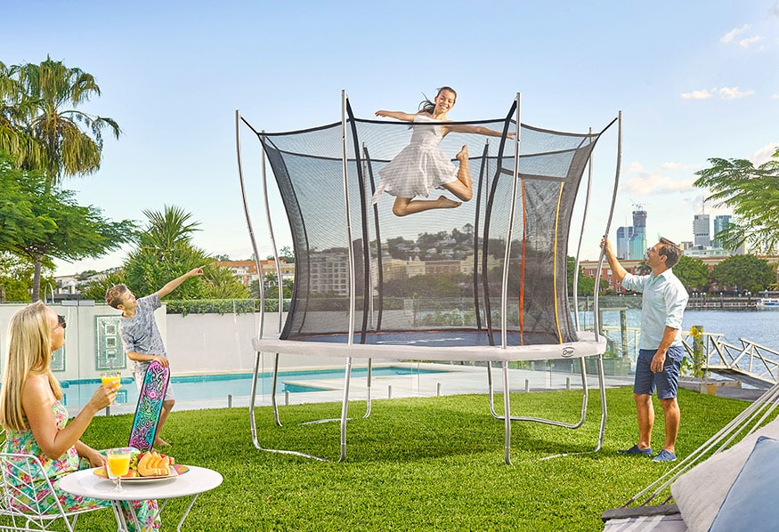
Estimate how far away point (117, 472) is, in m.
2.39
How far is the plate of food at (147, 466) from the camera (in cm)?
248.6
